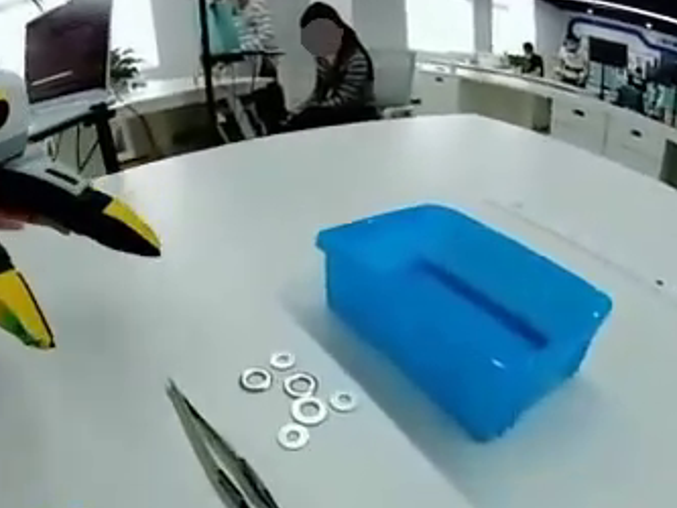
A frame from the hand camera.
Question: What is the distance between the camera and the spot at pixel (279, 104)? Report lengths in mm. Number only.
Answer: 2480

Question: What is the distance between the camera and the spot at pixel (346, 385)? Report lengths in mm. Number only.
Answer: 234

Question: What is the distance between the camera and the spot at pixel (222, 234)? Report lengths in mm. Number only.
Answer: 408

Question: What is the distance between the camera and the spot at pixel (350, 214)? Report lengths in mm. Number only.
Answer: 453

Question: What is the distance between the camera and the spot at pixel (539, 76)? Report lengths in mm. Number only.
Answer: 4654

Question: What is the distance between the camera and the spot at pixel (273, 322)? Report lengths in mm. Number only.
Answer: 284

